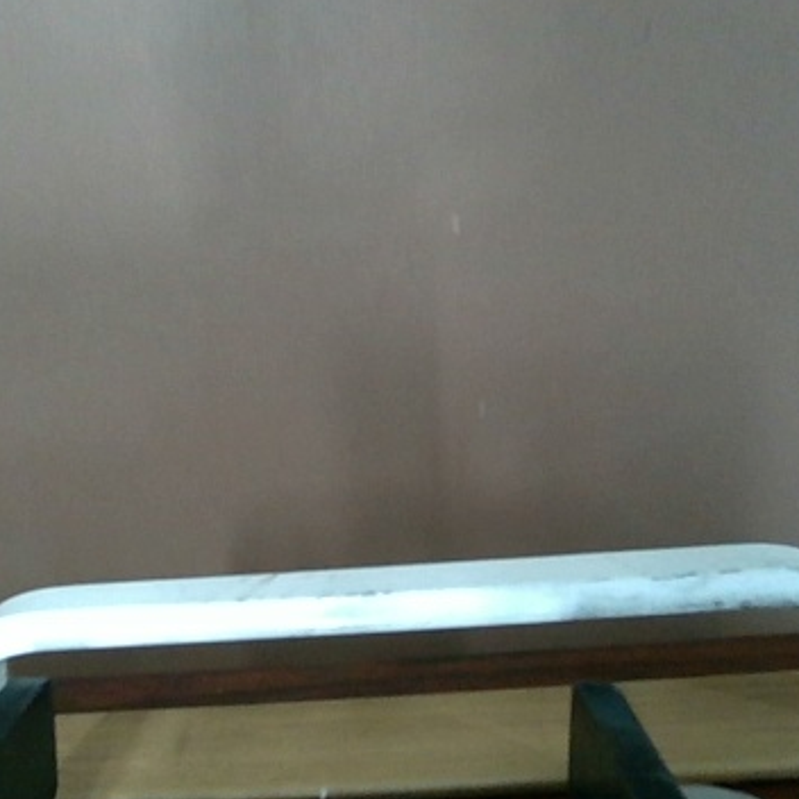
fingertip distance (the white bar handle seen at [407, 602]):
3 centimeters
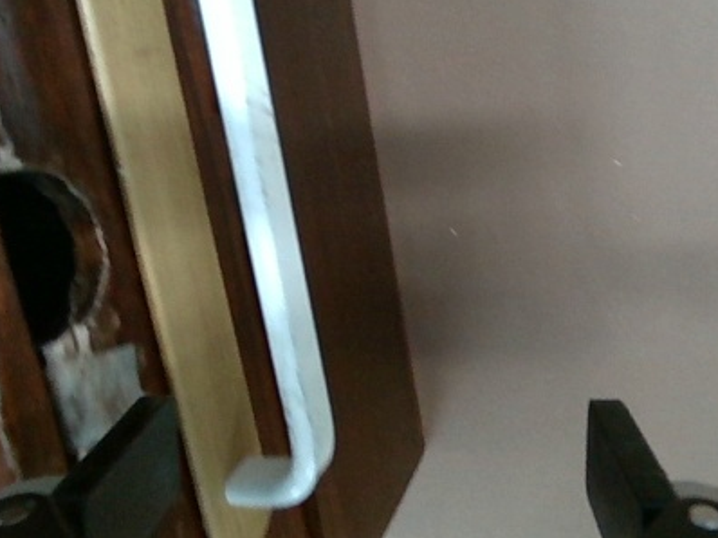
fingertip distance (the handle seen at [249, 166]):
7 centimeters
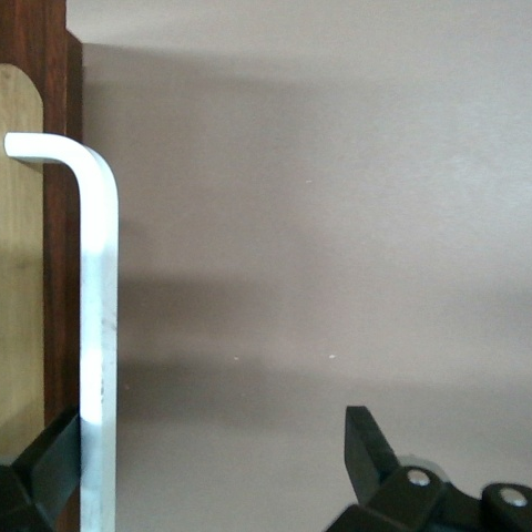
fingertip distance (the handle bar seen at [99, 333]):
7 centimeters
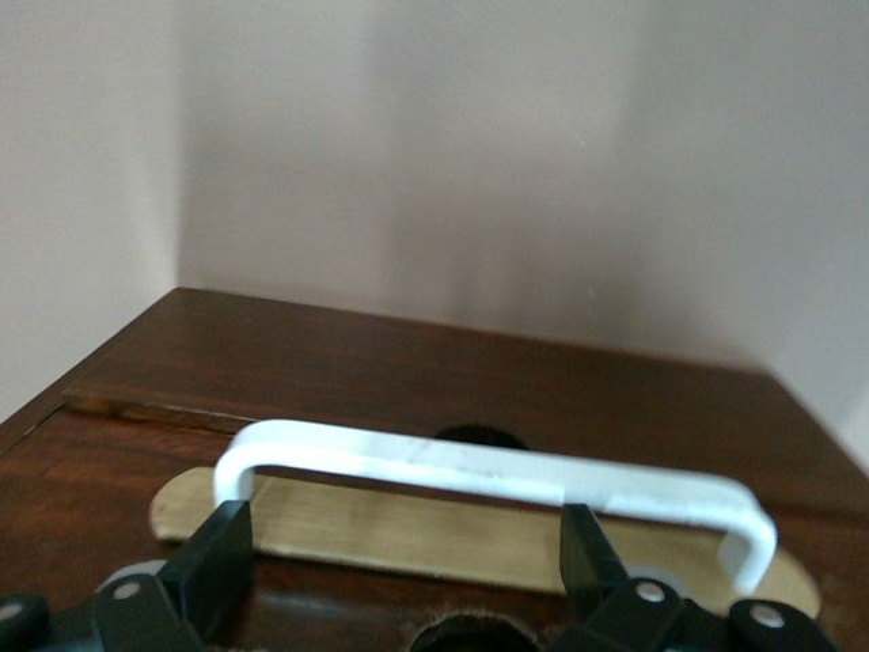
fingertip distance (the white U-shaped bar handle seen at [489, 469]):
4 centimeters
